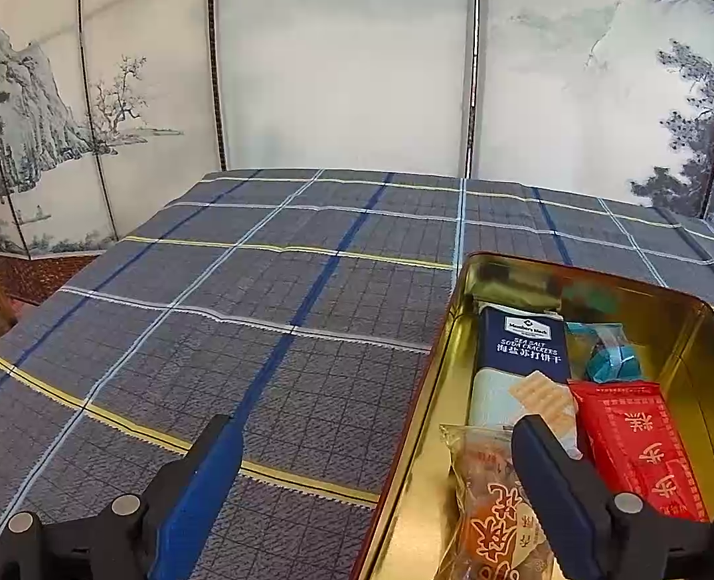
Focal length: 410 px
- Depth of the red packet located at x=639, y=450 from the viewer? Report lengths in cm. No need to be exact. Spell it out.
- fifteen centimetres
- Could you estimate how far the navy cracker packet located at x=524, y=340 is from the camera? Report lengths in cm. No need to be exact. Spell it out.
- twenty-two centimetres
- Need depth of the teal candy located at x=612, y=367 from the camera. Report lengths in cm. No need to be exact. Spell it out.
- nineteen centimetres
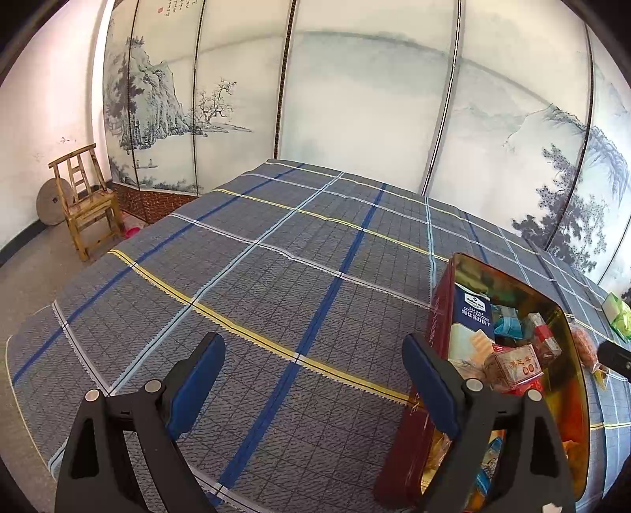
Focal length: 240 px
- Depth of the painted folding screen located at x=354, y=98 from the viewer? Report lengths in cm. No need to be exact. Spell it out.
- fifty-seven centimetres
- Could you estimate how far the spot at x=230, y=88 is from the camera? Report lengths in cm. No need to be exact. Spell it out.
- sixty-eight centimetres
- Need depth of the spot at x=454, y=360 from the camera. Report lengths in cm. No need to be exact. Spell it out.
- fifteen centimetres
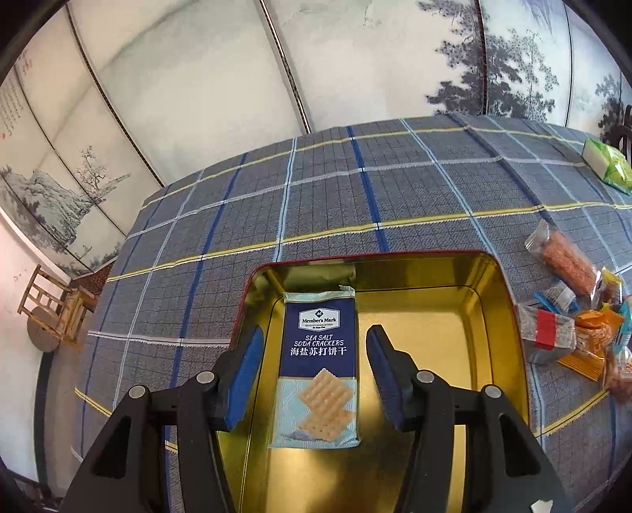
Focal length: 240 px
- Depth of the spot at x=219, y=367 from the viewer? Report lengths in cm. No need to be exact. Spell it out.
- eight centimetres
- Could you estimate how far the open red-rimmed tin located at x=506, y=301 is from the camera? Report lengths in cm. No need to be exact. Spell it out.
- eleven centimetres
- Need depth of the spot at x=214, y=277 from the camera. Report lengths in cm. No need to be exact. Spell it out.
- twenty-five centimetres
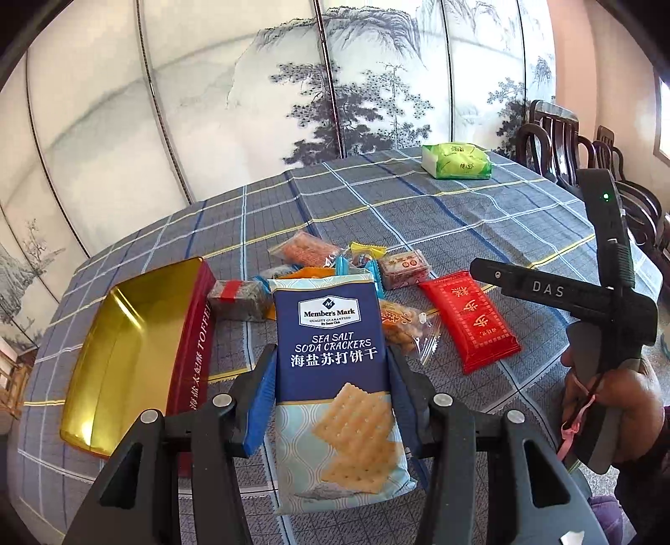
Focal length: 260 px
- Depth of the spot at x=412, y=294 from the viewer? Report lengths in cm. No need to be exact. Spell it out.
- twenty-six centimetres
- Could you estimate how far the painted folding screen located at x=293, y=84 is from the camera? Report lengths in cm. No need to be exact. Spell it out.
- fifty-five centimetres
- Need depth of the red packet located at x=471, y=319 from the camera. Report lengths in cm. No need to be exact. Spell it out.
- twenty-one centimetres
